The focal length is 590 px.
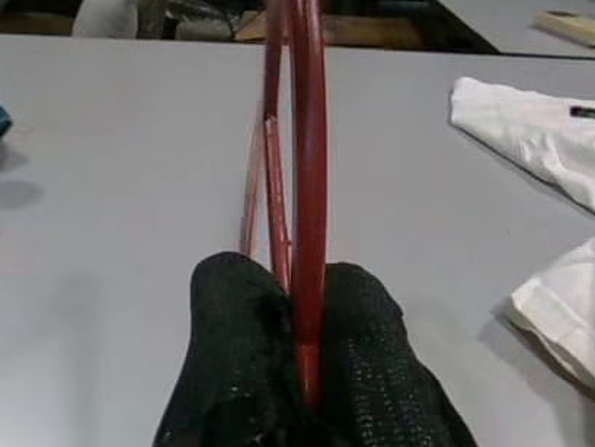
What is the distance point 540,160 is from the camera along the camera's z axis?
1.384 feet

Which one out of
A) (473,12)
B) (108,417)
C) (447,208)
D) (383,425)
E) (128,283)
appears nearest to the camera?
(383,425)

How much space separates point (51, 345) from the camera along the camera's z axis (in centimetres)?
24.7

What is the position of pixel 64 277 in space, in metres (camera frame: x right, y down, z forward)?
(-0.117, 0.027, 0.288)

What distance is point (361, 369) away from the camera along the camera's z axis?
0.067m

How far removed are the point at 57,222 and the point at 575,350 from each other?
26.9cm

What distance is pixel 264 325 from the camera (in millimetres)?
71

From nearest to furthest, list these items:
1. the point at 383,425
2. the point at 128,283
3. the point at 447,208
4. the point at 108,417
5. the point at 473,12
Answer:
the point at 383,425 < the point at 108,417 < the point at 128,283 < the point at 447,208 < the point at 473,12

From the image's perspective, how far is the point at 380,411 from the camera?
2.46 inches

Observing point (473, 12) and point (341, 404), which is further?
point (473, 12)

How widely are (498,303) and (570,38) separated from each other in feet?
1.899

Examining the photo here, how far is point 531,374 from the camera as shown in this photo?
26.0 centimetres

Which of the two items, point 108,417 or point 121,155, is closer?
point 108,417

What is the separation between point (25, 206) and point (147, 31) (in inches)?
39.39

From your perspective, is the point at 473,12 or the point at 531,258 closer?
the point at 531,258

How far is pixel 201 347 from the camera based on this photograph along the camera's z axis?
69mm

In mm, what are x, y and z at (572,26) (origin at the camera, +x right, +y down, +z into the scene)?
(330, -237, 754)

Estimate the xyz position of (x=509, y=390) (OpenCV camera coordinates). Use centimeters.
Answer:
(8.6, 6.9, 25.1)

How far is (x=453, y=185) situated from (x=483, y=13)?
544 millimetres

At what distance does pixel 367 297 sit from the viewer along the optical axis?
0.079 meters

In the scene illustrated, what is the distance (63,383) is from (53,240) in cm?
10.9

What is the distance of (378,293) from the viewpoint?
0.267 feet

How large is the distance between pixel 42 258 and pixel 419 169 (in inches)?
10.07
